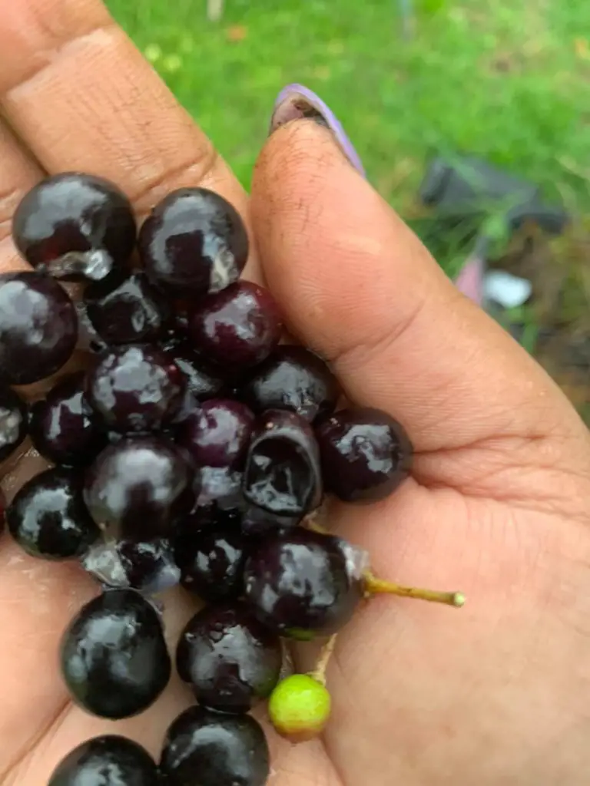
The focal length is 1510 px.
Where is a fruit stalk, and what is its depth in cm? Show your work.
Position in the image: (411, 592)
Endpoints: (364, 583), (464, 601)
Size in the image = sqrt((464 - 364)**2 + (601 - 583)**2) = 102 px
Actual size ~ 1.2 cm
Distance from the camera = focal length * actual size / size in the image = 1510 * 1.2 / 102 = 17.8 cm
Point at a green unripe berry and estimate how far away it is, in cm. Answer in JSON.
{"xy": [299, 708], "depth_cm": 17.1}
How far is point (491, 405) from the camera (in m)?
0.19
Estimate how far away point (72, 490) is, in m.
0.18
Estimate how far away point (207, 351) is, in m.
0.18
